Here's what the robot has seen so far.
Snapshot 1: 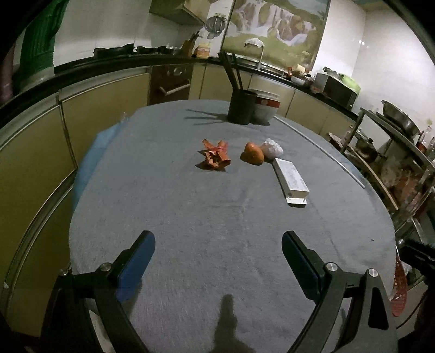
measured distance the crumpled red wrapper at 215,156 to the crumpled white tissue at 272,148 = 13.2 cm
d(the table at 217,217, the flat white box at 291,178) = 16.9 cm
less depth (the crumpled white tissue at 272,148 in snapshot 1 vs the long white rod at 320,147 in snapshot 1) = The crumpled white tissue
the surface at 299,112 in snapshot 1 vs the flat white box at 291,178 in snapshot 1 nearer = The flat white box at 291,178 in snapshot 1
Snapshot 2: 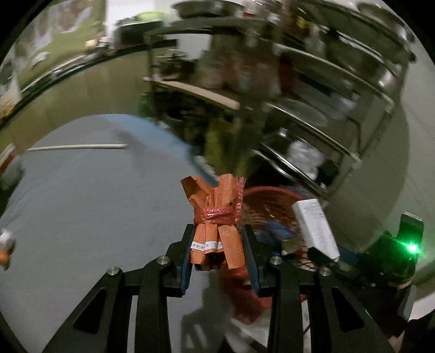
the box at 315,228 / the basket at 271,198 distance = 15.9 cm
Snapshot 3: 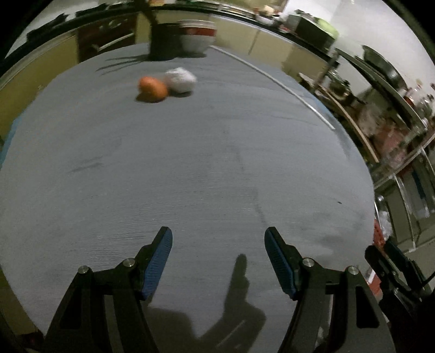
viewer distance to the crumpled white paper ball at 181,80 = 21.9 cm
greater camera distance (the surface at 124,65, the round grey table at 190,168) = The surface at 124,65
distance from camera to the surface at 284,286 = 7.0 cm
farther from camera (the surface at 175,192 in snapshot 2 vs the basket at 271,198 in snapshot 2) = The basket at 271,198 in snapshot 2
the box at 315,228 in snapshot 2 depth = 19.2 cm
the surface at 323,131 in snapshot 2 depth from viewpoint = 36.8 cm
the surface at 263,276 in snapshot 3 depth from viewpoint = 13.9 cm
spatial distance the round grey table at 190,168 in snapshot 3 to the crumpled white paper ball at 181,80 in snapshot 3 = 15.5 cm
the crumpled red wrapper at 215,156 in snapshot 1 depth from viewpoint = 28.9 cm
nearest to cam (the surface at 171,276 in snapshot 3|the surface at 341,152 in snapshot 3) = The surface at 171,276 in snapshot 3
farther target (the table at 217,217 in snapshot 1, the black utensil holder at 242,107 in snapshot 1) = The black utensil holder
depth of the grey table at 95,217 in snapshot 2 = 20.6 cm
